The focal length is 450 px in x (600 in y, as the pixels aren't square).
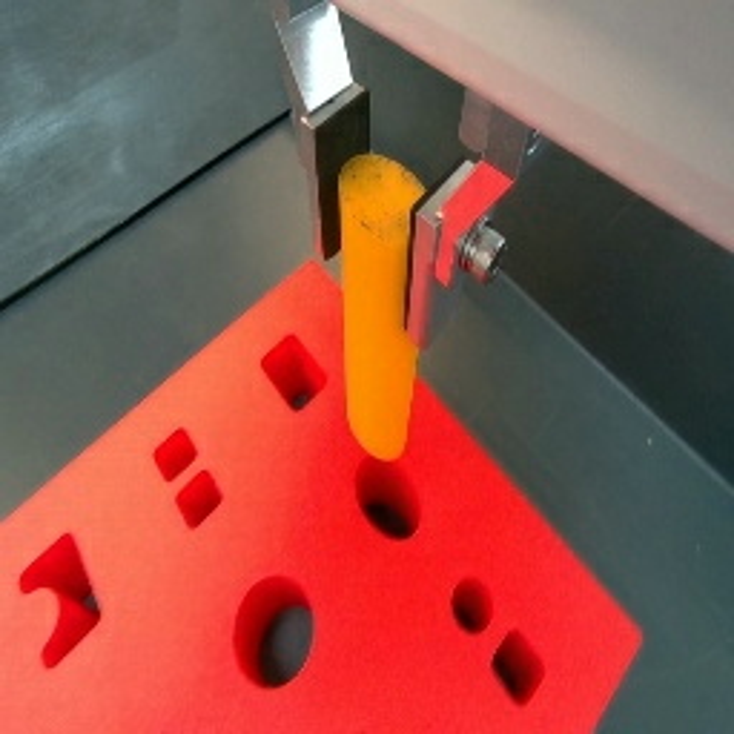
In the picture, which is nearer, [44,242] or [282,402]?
[282,402]

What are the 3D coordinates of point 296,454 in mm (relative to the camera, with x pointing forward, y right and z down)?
(231, -32, 34)

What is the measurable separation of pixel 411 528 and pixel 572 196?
0.182 m

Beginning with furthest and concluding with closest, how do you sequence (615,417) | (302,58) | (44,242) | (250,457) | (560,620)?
(44,242) → (615,417) → (250,457) → (560,620) → (302,58)

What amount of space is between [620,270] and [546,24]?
24.6 centimetres

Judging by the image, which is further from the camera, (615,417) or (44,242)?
(44,242)

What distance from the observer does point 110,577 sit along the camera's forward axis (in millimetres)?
208

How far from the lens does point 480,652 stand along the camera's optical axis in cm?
19.0

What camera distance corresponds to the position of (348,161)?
14.0 centimetres

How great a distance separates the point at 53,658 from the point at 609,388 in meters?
0.331

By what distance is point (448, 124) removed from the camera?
33.8 centimetres

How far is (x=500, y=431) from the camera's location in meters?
0.286

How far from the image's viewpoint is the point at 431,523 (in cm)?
21.4

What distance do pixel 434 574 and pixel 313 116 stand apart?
154 millimetres

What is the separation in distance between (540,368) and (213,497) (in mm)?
219

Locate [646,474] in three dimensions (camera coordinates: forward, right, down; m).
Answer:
(0.270, 0.175, 0.049)

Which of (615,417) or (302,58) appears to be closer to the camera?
(302,58)

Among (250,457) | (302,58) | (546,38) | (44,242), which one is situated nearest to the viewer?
(546,38)

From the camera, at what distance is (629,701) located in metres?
0.221

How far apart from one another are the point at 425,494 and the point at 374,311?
3.84 inches

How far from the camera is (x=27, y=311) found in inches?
13.49

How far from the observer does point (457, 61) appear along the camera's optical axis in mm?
77

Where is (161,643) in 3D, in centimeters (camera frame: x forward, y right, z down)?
(19.6, -8.7, 9.2)
